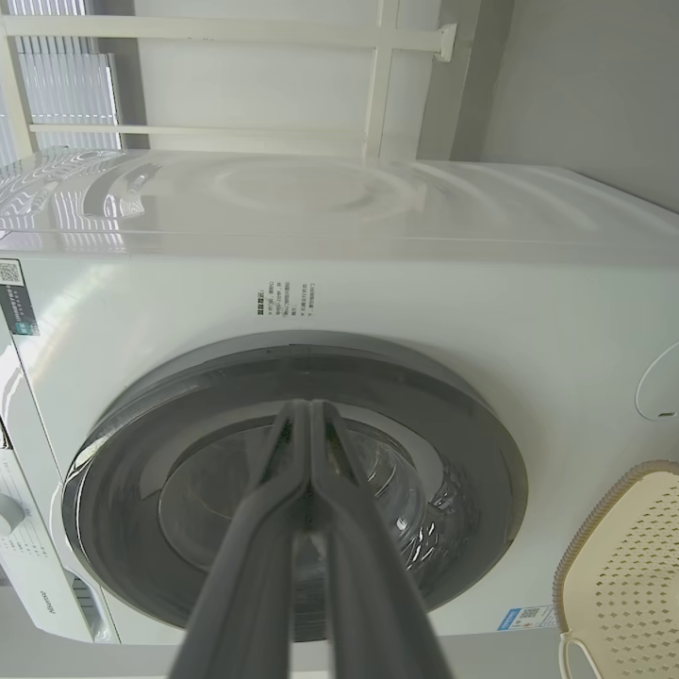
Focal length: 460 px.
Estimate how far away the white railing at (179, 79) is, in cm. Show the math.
Actual size ≈ 80.5 cm
Endpoints: (0, 79), (389, 79)
Size in pixels = 389 - 0 = 389 px
Depth = focal length × actual size / size in pixels = 460 × 80.5 / 389 = 95.2 cm
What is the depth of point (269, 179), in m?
0.54
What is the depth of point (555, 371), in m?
0.42
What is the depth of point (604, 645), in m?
0.49
